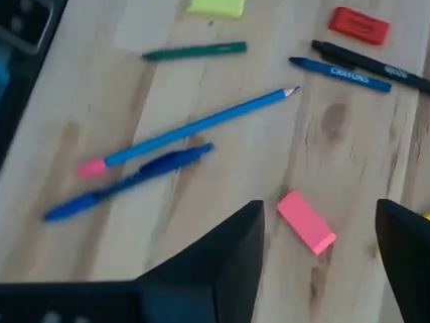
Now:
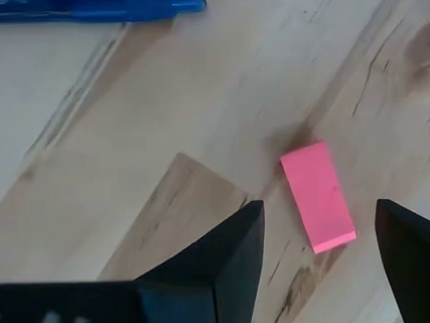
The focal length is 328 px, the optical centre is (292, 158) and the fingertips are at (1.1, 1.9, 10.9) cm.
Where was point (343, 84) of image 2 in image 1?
[296, 156]
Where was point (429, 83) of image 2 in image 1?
[340, 138]
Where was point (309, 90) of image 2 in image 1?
[279, 166]
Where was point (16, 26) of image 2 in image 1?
[127, 190]
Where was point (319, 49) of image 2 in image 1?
[276, 143]
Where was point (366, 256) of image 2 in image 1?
[350, 249]
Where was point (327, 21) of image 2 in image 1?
[274, 127]
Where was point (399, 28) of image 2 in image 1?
[313, 117]
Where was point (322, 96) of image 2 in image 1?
[287, 167]
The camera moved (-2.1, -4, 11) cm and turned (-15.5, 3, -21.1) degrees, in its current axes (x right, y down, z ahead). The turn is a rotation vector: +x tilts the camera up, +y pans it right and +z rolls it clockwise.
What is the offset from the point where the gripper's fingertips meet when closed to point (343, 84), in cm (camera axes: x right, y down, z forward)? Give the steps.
In image 1: (296, 156)
Lens distortion: small
Corrected for the turn = (296, 156) rotated by (15.5, -3, 21.1) degrees = (296, 65)
Shift in x = 296 - 343 = -47 px
Pixels from centre = 296 - 292 = 4 px
Depth = (focal length · move right - pixels from centre · move ahead) / shift = (328 · (-2.1) - 4 · 11) / (-47) = (-688.8 - 44) / (-47) = -732.8 / (-47) = 15.6 cm
Right of the camera = (x - centre x) · depth / focal length = (343 - 292) · 15.6 / 328 = 2.4 cm
Down from the camera = (y - centre y) · depth / focal length = (84 - 158) · 15.6 / 328 = -3.5 cm
From the fingertips = (right, down, depth) - fingertips = (2.4, -3.5, 15.6) - (1.1, 1.9, 10.9) = (1.3, -5.4, 4.7) cm
Between the fingers? no
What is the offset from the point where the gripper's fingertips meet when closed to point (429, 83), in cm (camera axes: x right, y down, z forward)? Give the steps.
In image 1: (340, 138)
Lens distortion: small
Corrected for the turn = (340, 138) rotated by (15.5, -3, 21.1) degrees = (346, 64)
Shift in x = 346 - 429 = -83 px
Pixels from centre = 346 - 292 = 54 px
Depth = (focal length · move right - pixels from centre · move ahead) / shift = (328 · (-2.1) - 54 · 11) / (-83) = (-688.8 - 594) / (-83) = -1282.8 / (-83) = 15.5 cm
Right of the camera = (x - centre x) · depth / focal length = (429 - 292) · 15.5 / 328 = 6.5 cm
Down from the camera = (y - centre y) · depth / focal length = (83 - 158) · 15.5 / 328 = -3.5 cm
From the fingertips = (right, down, depth) - fingertips = (6.5, -3.5, 15.5) - (1.1, 1.9, 10.9) = (5.4, -5.4, 4.6) cm
Between the fingers? no
